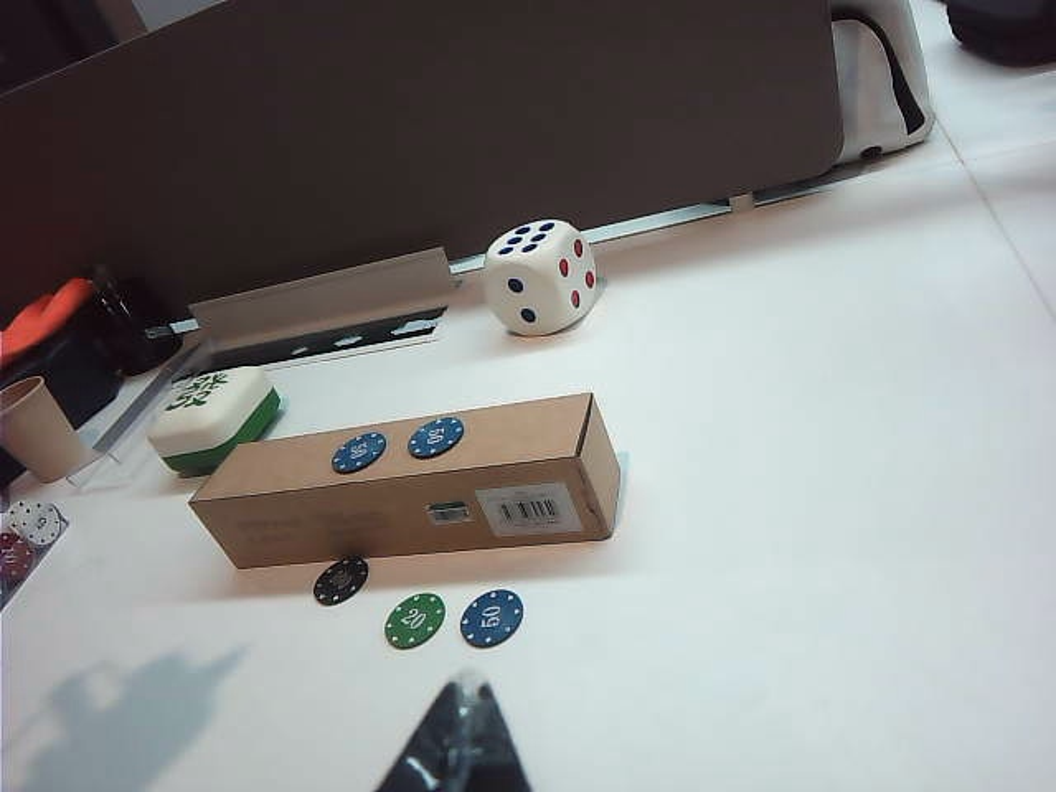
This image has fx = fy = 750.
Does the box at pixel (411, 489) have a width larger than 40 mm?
yep
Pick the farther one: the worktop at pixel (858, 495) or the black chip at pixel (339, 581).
My answer is the black chip.
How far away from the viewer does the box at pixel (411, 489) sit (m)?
It's roughly 0.475 m from the lens.
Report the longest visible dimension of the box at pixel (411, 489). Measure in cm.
About 30.1 cm, I think.
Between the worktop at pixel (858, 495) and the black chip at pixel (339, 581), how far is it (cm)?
Roughly 33.5 cm.
